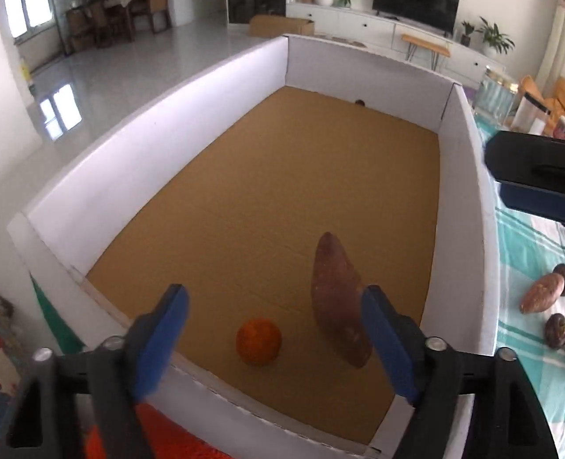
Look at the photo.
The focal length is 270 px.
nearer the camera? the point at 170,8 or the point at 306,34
point at 306,34
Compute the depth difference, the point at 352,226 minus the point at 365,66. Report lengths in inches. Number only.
-3.9
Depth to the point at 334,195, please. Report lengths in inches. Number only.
11.1
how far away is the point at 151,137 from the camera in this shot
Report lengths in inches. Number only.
9.0
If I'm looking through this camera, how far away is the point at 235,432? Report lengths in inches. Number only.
3.1
